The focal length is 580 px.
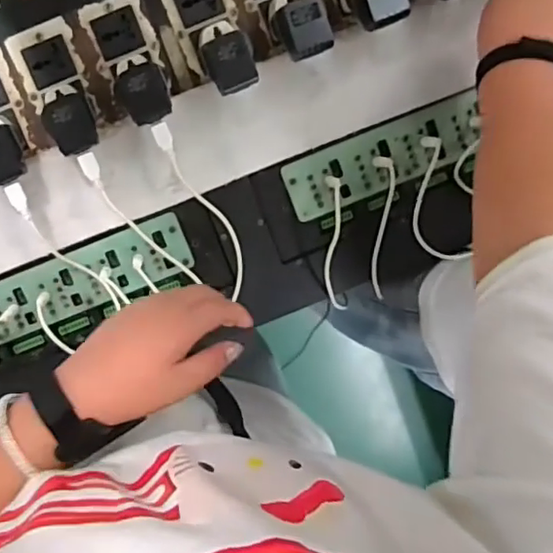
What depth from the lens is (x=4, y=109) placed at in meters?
0.499

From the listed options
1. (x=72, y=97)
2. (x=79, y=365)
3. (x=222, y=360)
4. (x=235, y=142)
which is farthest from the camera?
(x=235, y=142)

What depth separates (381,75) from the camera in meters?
0.563

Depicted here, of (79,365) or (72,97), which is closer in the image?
(79,365)

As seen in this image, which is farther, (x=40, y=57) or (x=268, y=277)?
(x=268, y=277)

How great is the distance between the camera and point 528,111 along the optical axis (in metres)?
0.437

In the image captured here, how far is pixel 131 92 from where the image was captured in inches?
18.47

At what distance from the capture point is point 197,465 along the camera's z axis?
345 millimetres

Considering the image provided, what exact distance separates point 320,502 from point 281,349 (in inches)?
26.07

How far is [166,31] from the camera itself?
0.518m

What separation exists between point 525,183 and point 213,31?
0.905 feet

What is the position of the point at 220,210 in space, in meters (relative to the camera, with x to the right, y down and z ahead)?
(-0.054, -0.064, 0.553)

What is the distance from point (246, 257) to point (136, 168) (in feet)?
0.456

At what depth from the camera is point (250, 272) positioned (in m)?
0.584

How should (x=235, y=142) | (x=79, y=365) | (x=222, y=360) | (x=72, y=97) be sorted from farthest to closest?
(x=235, y=142), (x=72, y=97), (x=222, y=360), (x=79, y=365)

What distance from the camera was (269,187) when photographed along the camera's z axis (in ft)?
1.889

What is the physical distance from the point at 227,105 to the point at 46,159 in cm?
18.0

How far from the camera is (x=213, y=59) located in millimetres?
477

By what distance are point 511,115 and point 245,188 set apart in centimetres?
23.6

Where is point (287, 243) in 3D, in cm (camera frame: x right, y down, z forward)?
(0.8, -3.6, 59.2)

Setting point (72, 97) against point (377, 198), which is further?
point (377, 198)

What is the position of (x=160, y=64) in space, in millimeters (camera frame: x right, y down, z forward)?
(-110, -202, 526)

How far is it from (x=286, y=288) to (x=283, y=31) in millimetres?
246
